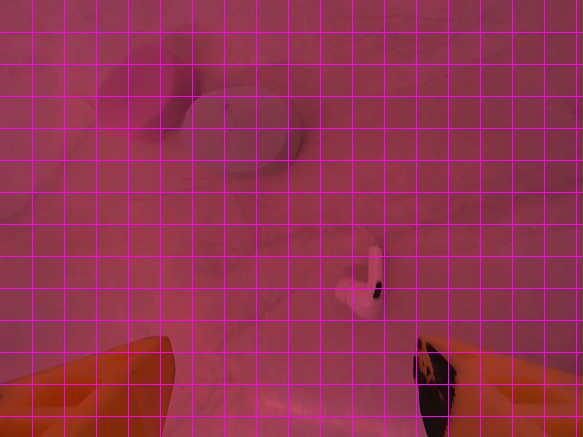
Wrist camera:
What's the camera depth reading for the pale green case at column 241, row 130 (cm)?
16.5
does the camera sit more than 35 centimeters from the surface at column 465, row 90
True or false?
False
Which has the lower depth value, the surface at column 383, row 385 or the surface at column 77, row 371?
surface at column 77, row 371
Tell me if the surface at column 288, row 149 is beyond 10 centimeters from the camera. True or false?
True
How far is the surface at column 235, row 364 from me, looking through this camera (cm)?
20.0
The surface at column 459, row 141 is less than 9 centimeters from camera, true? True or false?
False
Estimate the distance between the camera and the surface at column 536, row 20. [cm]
14.1
